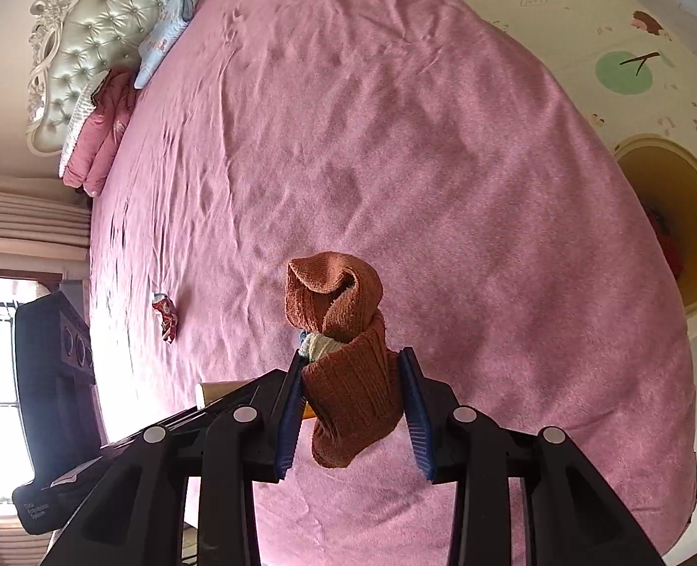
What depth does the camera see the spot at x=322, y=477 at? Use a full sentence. The distance between the lens and the spot at x=322, y=477 is 273 millimeters.
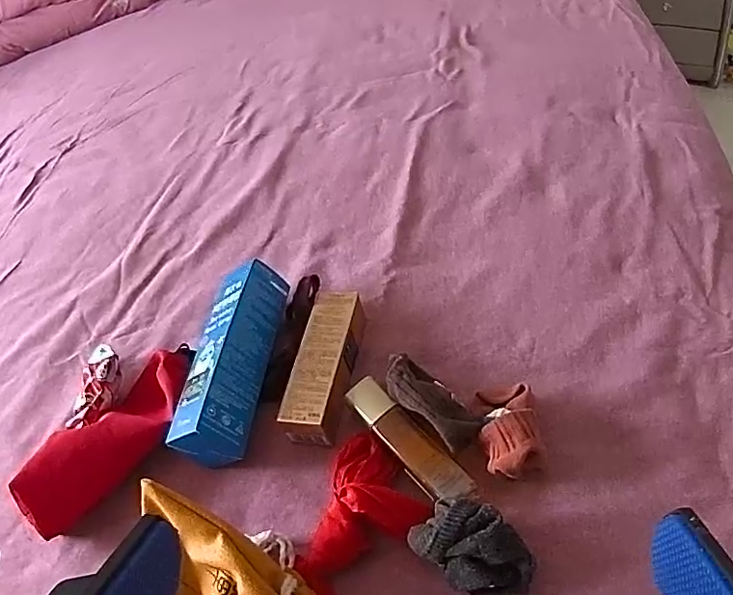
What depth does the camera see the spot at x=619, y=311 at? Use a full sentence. The distance between the lens and the spot at x=619, y=311 is 472 millimeters.
